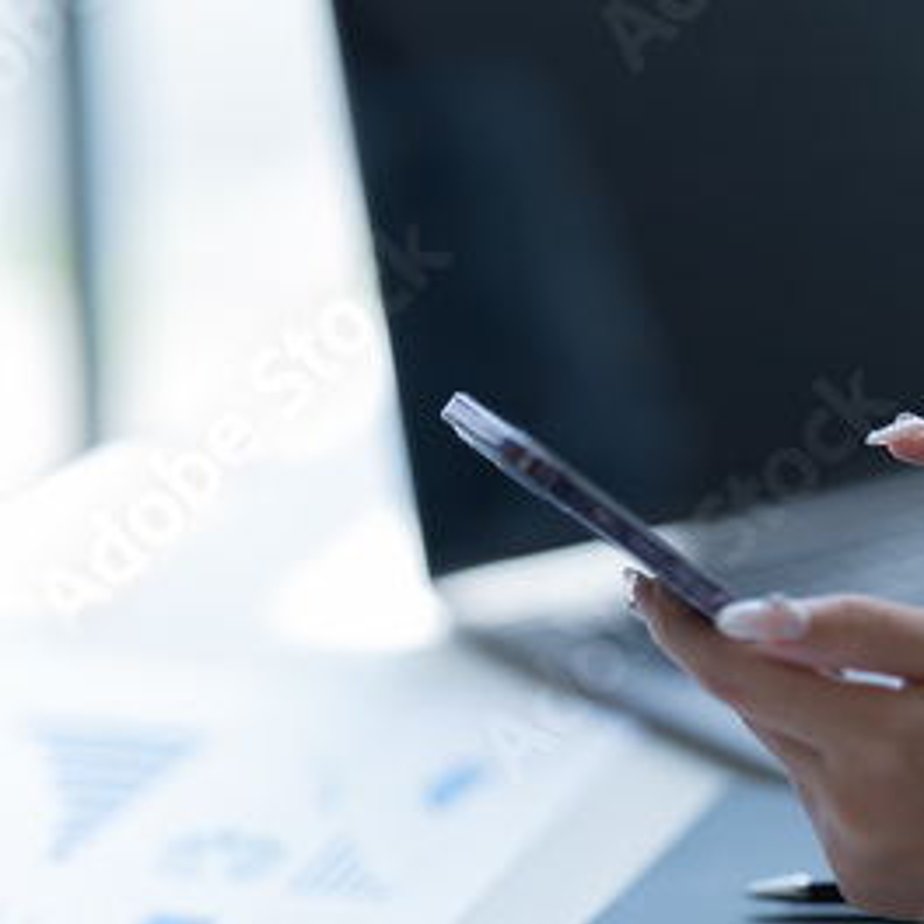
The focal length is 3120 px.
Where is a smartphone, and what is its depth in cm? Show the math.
Location: (582, 502)
Opposite edges: (449, 404), (722, 607)
Apparent size = √((722 − 449)² + (607 − 404)²) = 340 px
True size ≈ 8.1 cm
Depth = focal length × true size / apparent size = 3120 × 8.1 / 340 = 74.3 cm
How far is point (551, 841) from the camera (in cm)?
97.9
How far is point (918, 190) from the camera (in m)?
1.19
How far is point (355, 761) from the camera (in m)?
1.04
